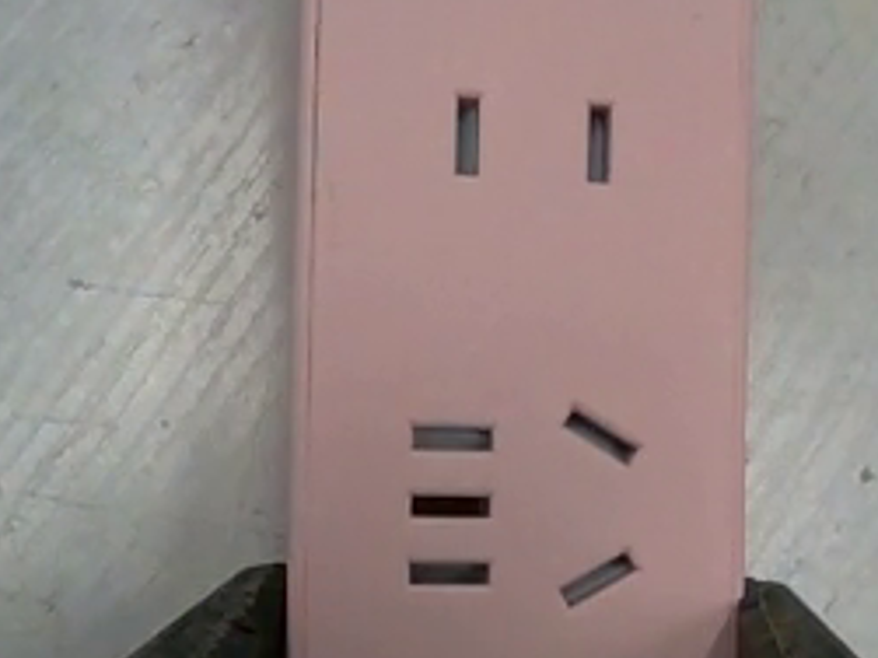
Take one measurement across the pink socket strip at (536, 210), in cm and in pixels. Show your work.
True size ≈ 4.3 cm
Opposite edges: (301, 206), (746, 215)
Apparent size = sqrt((746 - 301)^2 + (215 - 206)^2) = 445 px
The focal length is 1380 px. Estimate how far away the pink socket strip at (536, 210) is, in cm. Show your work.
Distance = focal length * true size / apparent size = 1380 * 4.3 / 445 = 13.3 cm
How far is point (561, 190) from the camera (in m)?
0.133
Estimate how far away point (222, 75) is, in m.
0.155
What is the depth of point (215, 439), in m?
0.153
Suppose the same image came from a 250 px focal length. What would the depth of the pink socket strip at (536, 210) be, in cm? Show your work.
Distance = focal length * true size / apparent size = 250 * 4.3 / 445 = 2.4 cm
